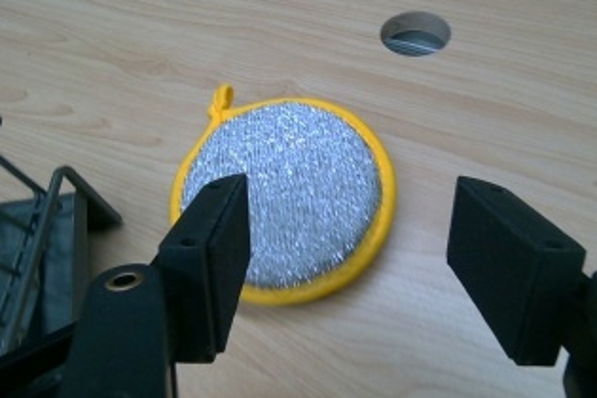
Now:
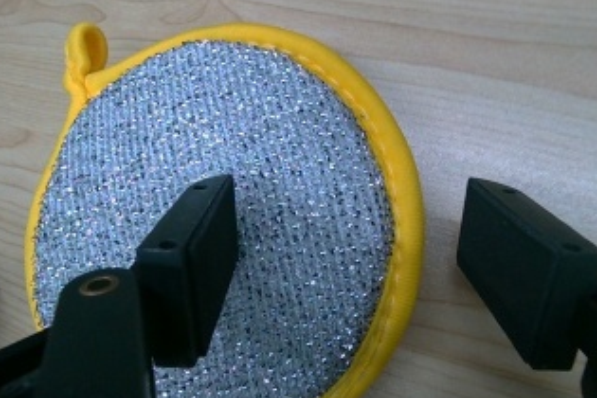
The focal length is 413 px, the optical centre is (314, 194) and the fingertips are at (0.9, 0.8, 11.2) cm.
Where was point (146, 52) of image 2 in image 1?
[261, 102]
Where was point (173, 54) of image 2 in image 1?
[276, 105]
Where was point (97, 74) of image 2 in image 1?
[228, 110]
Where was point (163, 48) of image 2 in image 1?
[271, 102]
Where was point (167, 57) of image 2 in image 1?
[273, 107]
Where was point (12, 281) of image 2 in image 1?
[135, 221]
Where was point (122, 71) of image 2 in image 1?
[245, 110]
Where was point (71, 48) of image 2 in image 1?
[218, 93]
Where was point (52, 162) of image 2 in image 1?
[192, 154]
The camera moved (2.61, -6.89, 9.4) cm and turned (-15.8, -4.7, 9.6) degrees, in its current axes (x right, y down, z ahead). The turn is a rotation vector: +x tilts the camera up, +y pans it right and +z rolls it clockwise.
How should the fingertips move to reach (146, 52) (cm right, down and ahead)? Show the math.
In image 1: (261, 102)
Lens distortion: small
Without the rotation = (261, 102) rotated by (15.8, 4.7, -9.6) degrees = (265, -18)
Disparity in x = 265 − 146 = 119 px
Pixels from centre = 265 − 314 = -49 px
Depth = (focal length × move right − pixels from centre × move ahead) / disparity = (413 × 2.61 − (-49) × 9.4) / 119 = (1077.93 − (-460.6)) / 119 = 1538.53 / 119 = 12.9 cm
Right of the camera = (x − centre x) × depth / focal length = (146 − 314) × 12.9 / 413 = -5.2 cm
Down from the camera = (y − centre y) × depth / focal length = (52 − 194) × 12.9 / 413 = -4.4 cm
Offset = (right, down, depth) − fingertips = (-5.2, -4.4, 12.9) − (0.9, 0.8, 11.2) = (-6.1, -5.2, 1.7) cm
Between the fingers? no
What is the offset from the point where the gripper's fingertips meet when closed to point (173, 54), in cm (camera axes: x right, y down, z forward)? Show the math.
In image 1: (276, 105)
Lens distortion: small
Without the rotation = (276, 105) rotated by (15.8, 4.7, -9.6) degrees = (282, -18)
Disparity in x = 282 − 173 = 109 px
Pixels from centre = 282 − 314 = -32 px
Depth = (focal length × move right − pixels from centre × move ahead) / disparity = (413 × 2.61 − (-32) × 9.4) / 109 = (1077.93 − (-300.8)) / 109 = 1378.73 / 109 = 12.6 cm
Right of the camera = (x − centre x) × depth / focal length = (173 − 314) × 12.6 / 413 = -4.3 cm
Down from the camera = (y − centre y) × depth / focal length = (54 − 194) × 12.6 / 413 = -4.3 cm
Offset = (right, down, depth) − fingertips = (-4.3, -4.3, 12.6) − (0.9, 0.8, 11.2) = (-5.2, -5.1, 1.4) cm
Between the fingers? no
